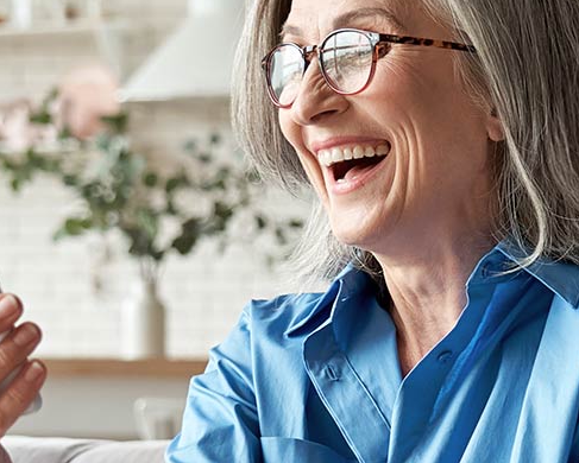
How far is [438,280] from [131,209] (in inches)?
124

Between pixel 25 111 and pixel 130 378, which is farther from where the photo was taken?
pixel 25 111

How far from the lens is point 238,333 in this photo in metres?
1.50

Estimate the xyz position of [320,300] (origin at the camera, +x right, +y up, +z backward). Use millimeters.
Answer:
(29, -65, -1459)

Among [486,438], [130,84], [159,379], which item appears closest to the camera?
[486,438]

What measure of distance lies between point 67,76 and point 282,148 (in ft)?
18.1

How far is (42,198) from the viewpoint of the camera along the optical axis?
6.99 meters

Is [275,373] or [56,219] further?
[56,219]

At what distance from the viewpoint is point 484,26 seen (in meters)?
1.36

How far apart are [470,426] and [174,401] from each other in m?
2.59

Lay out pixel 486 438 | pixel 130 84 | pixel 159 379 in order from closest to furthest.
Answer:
pixel 486 438 → pixel 159 379 → pixel 130 84

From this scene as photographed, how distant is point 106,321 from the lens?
22.8 feet

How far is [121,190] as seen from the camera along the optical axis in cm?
446

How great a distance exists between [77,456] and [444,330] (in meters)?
0.60

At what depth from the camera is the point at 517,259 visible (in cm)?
136

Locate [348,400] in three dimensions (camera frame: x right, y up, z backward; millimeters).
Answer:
(53, -151, -1386)

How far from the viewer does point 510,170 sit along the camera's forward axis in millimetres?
1440

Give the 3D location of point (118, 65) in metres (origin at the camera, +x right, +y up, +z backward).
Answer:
(-0.74, 0.72, -6.85)

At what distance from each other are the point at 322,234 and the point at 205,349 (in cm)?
527

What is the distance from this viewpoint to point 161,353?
4615 millimetres

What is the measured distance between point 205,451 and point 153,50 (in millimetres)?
5659

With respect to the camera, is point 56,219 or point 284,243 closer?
point 284,243

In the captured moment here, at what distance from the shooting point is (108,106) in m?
6.92
